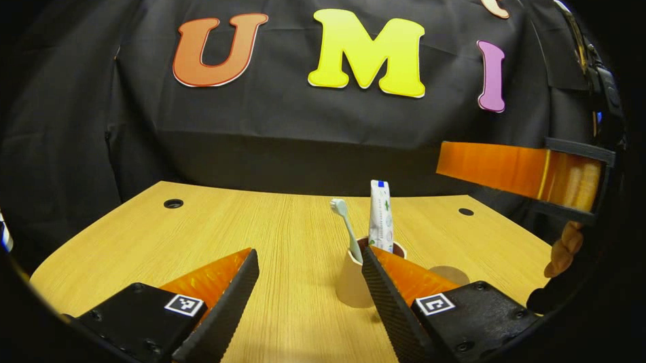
**Question:** Please determine how far apart the wooden desktop @ (261, 233) and pixel (360, 119) are. Use a full sentence.
**Answer:** In the real scene, the wooden desktop @ (261, 233) and pixel (360, 119) are separated by 409 mm, point to point.

**Question:** Which sits in front relative to the camera, the wooden desktop @ (261, 233) or pixel (277, 81)? Use a full sentence.
**Answer:** Of the wooden desktop @ (261, 233) and pixel (277, 81), the one in front from the camera's view is the wooden desktop @ (261, 233).

**Question:** From this vantage point, how far off is pixel (425, 208)? Use a full sentence.
**Answer:** Judging by eye, pixel (425, 208) is 579 mm from the camera.

**Question:** Which of the two, pixel (289, 284) or pixel (325, 5), is further from the camera? Use a full sentence.
**Answer:** Of pixel (289, 284) and pixel (325, 5), the camera is farther from pixel (325, 5).

